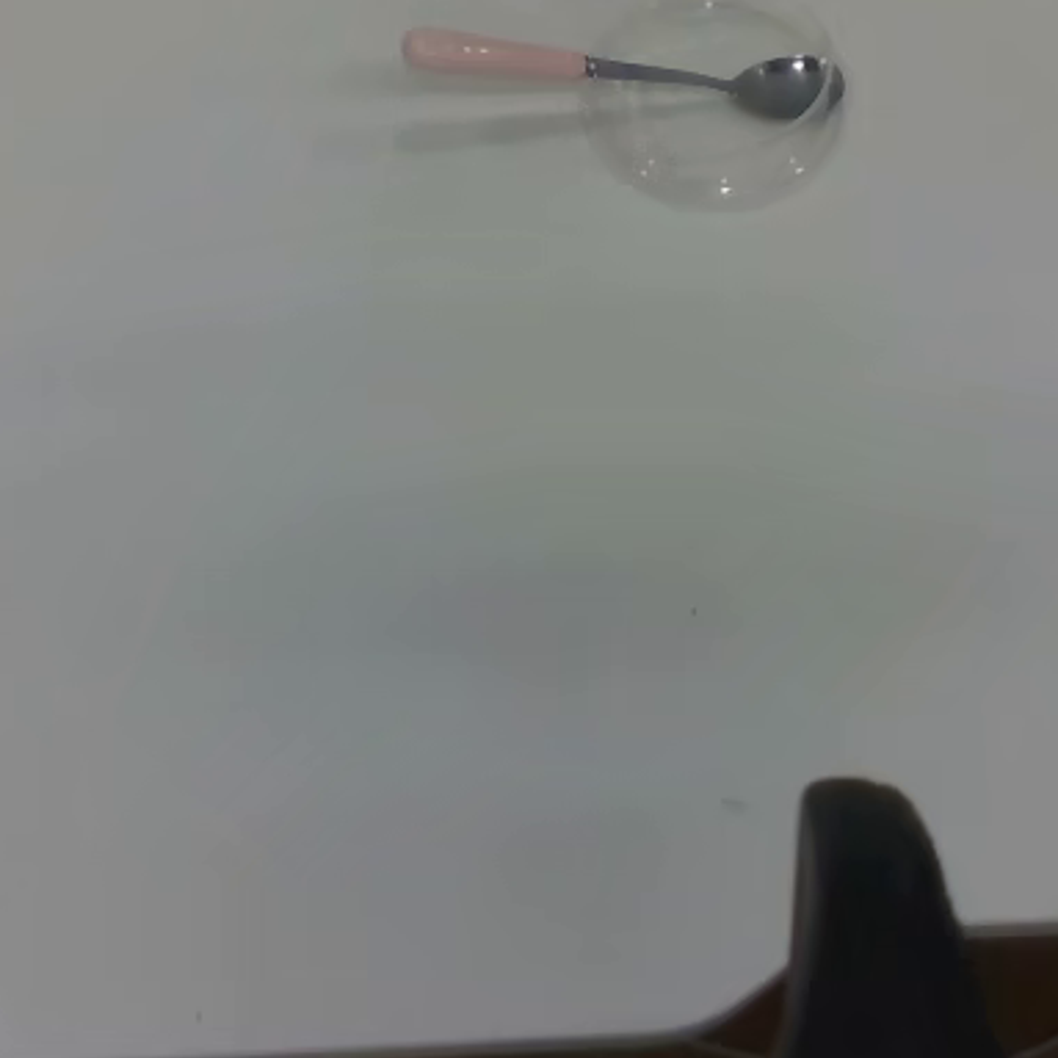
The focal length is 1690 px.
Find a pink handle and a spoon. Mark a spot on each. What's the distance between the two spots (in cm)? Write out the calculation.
Pink handle: pixel (437, 51), depth ≈ 59.2 cm
Spoon: pixel (780, 87), depth ≈ 58.3 cm
Difference across the image ≈ 11.9 cm
Depth difference = 59.2 - 58.3 = 0.9 cm
Total distance = sqrt(difference across the image^2 + depth difference^2) = sqrt(11.9^2 + 0.9^2) = 11.9 cm
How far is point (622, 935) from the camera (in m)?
0.464
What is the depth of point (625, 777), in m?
0.483
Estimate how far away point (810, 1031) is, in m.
0.092
